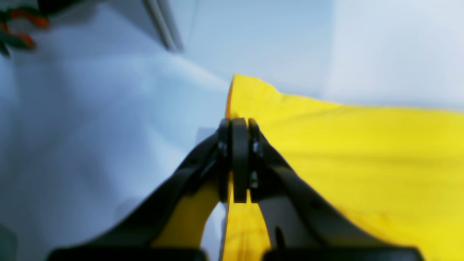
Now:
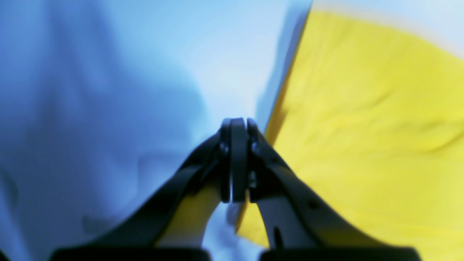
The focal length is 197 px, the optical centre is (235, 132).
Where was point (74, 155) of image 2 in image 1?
out of view
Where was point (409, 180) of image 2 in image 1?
out of view
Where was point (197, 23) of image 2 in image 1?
[158, 166]
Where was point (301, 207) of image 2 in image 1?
on the gripper
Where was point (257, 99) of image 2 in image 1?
[217, 229]
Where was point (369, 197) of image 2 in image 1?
out of view
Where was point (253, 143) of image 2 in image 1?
on the gripper
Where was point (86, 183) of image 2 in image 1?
out of view
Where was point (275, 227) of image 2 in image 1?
on the gripper
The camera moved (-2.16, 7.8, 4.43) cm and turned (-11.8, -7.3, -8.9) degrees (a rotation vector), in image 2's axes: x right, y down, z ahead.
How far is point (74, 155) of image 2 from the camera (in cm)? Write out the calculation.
Same point in image 1: out of view, so can't triangulate
Depth by eye ≈ 19.4 cm
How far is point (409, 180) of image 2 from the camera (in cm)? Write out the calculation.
Same point in image 1: out of view, so can't triangulate
Depth by eye ≈ 14.5 cm
